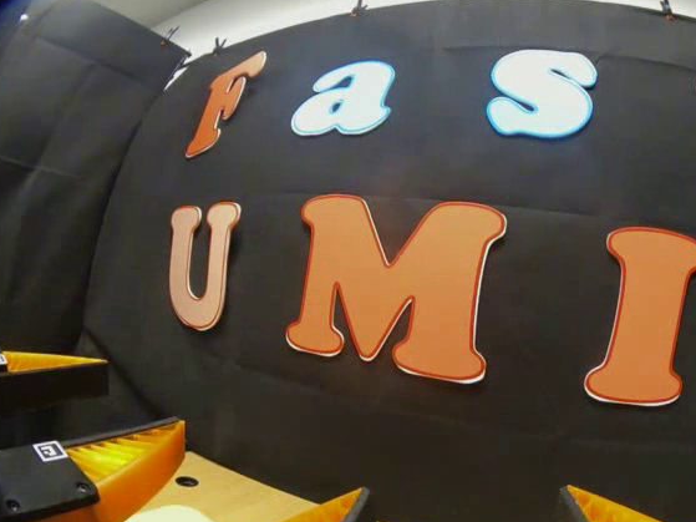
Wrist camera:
quick q: pixel (609, 435) farther from cam than pixel (263, 182)? (yes/no)
=> No.
Of pixel (564, 228) and pixel (498, 37), which sits deeper in the scene?
=> Pixel (498, 37).
Looking at this photo, what's the depth of pixel (409, 400)?
=> 23.5 inches.
For this image, determine the depth of pixel (471, 34).
=> 26.2 inches.
Depth to pixel (532, 394), please.
=> 19.9 inches.
